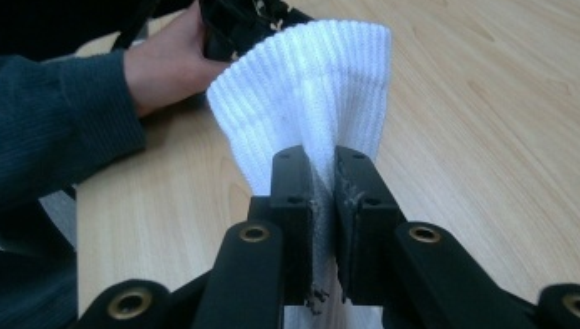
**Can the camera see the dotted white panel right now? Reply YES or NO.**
NO.

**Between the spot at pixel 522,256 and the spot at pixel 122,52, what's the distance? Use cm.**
32.1

